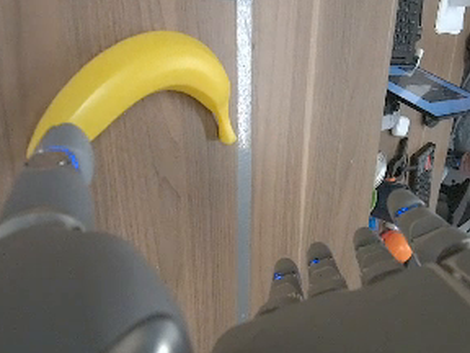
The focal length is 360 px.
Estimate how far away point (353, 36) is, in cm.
43.4
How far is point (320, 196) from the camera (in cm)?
47.2
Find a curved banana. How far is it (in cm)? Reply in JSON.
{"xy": [160, 61], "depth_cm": 24.2}
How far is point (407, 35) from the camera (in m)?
0.81
